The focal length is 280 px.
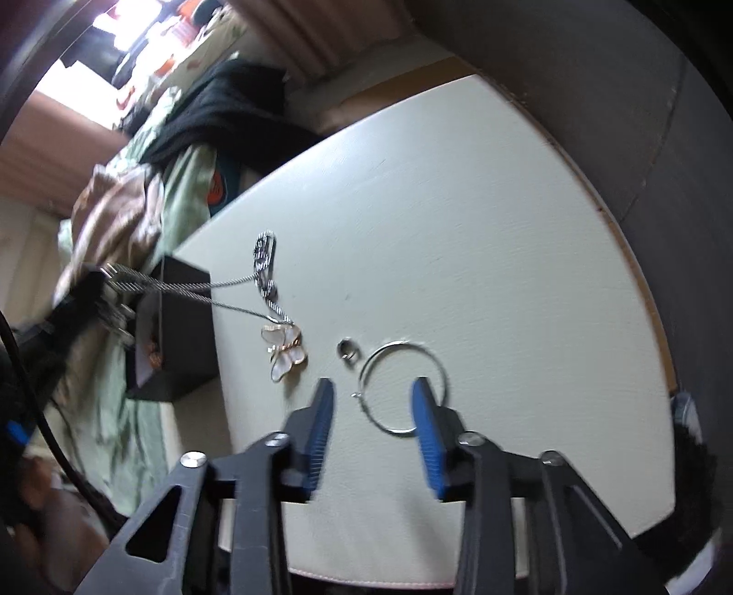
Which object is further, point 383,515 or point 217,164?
point 217,164

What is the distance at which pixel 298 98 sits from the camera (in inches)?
43.68

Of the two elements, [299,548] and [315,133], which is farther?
[315,133]

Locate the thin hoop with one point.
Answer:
(403, 387)

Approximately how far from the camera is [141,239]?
0.356 meters

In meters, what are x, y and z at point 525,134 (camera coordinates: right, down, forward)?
(0.107, -0.125, 0.144)

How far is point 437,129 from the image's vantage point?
177 mm

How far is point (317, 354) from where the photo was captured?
17.8cm

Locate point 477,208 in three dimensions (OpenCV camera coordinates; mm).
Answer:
(64, -64, 152)

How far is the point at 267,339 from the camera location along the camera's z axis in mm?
198

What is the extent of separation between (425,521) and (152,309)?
33.9cm

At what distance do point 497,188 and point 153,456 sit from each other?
1.503ft

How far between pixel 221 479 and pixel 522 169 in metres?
0.212

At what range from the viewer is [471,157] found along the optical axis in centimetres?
16.0

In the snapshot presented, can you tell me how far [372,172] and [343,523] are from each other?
0.803 ft

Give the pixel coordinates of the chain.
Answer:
(220,293)

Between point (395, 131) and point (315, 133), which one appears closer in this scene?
point (395, 131)

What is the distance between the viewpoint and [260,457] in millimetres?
70

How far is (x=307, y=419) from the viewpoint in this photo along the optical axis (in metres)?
0.093
